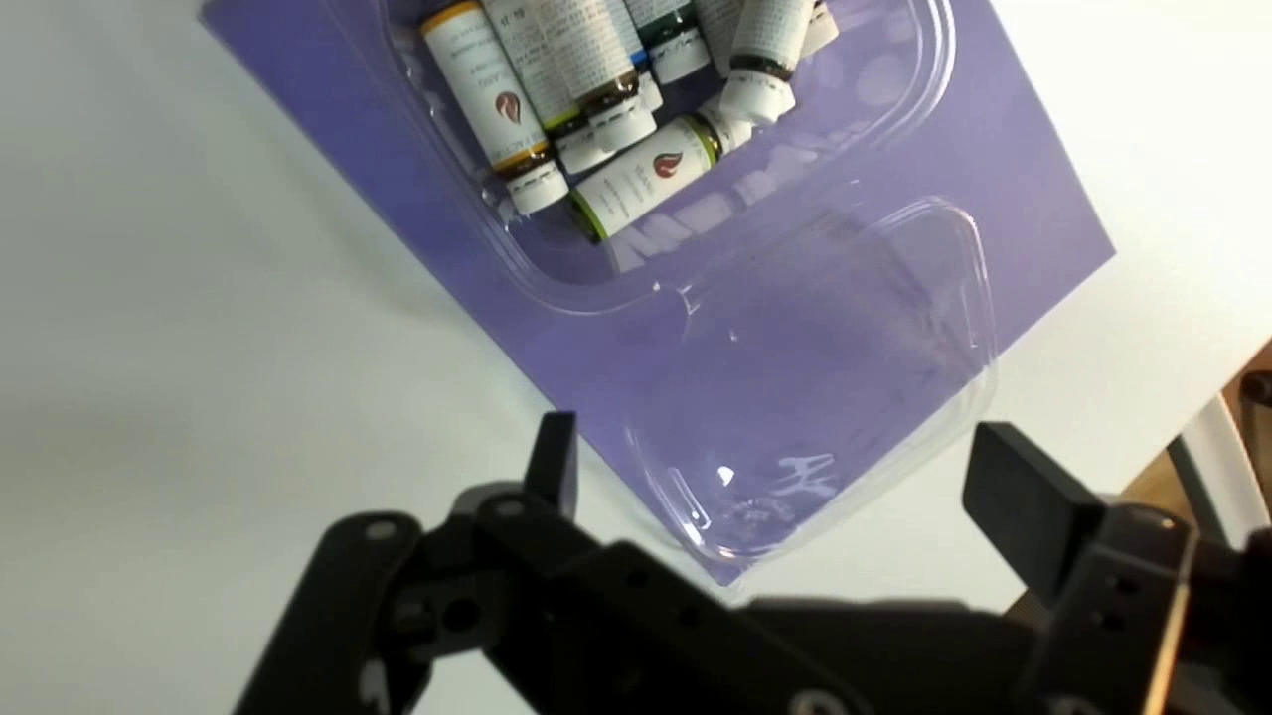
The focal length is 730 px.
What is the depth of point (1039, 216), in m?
0.35
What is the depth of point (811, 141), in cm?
31.7
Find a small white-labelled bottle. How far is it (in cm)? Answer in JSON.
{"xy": [616, 127], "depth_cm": 26.0}
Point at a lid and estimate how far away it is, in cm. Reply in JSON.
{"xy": [541, 187], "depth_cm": 27.5}
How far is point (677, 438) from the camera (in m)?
0.34
